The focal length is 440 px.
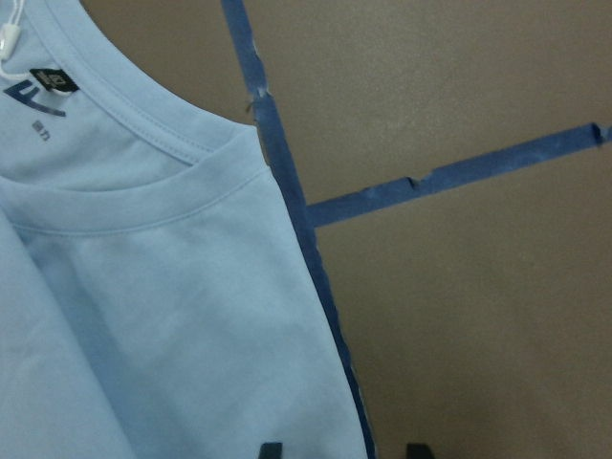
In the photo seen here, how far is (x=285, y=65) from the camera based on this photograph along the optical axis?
0.197m

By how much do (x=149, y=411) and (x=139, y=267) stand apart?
2.15 inches

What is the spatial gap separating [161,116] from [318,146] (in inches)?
2.81

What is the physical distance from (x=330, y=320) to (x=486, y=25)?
0.478 ft

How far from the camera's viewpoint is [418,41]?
7.68 inches

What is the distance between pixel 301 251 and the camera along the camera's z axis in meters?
0.175

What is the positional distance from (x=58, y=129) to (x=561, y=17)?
227 mm

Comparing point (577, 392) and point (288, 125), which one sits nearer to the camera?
point (577, 392)

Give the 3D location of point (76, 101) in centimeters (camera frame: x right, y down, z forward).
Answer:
(-10.4, -5.7, 20.0)

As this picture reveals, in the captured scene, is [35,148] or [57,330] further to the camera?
[35,148]

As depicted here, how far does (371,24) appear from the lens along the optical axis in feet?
0.654

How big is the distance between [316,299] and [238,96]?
96 mm

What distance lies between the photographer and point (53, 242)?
0.182m

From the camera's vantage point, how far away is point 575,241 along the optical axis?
0.167m

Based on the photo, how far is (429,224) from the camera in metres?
0.173

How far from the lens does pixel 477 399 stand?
0.156 meters

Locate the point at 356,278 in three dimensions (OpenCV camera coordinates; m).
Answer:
(0.019, 0.019, 0.170)

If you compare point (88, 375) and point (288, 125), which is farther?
point (288, 125)

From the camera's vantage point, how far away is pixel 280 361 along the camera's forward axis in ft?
0.535

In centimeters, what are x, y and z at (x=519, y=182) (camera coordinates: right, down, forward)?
(8.4, -1.8, 17.5)

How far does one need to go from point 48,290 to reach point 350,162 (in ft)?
0.427
